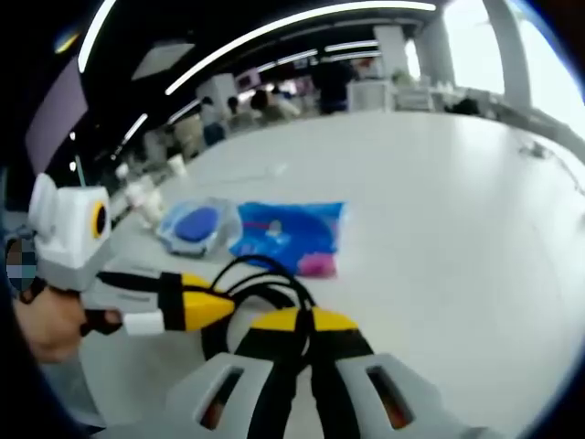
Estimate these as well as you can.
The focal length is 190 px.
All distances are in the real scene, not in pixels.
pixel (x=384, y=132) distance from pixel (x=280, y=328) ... 55 cm.
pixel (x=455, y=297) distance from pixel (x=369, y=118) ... 71 cm.
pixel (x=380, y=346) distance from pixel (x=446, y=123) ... 71 cm.
